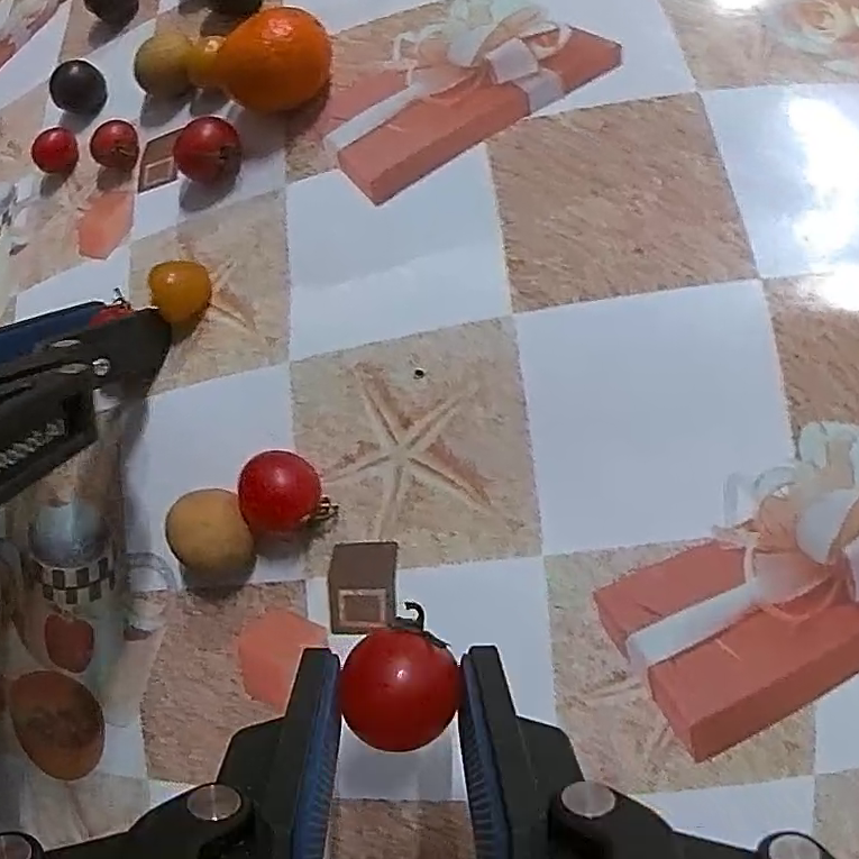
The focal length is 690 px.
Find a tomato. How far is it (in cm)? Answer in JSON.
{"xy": [396, 681], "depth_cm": 11.2}
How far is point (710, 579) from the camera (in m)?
0.154
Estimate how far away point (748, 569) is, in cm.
15.1
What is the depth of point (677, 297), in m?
0.162
